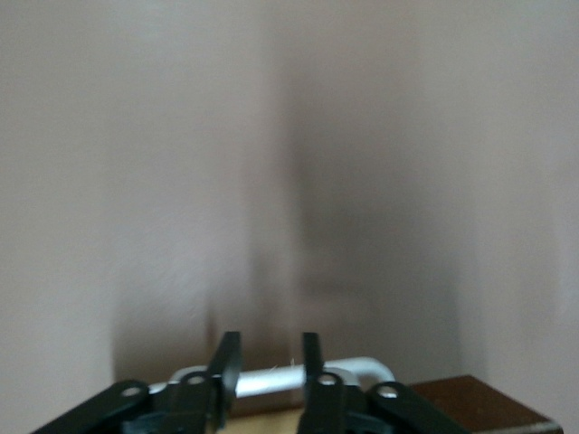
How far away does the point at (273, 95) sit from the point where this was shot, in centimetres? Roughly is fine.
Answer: 37 cm, roughly.
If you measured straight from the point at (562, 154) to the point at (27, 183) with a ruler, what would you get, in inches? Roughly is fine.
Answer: Around 23 in, point to point.
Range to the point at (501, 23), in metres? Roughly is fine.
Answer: Around 0.41 m.
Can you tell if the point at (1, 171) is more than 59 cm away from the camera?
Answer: no
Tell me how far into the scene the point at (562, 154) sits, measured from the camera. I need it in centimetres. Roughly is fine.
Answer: It's roughly 41 cm from the lens.
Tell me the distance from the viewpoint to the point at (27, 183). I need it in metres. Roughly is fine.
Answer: Its depth is about 0.33 m.
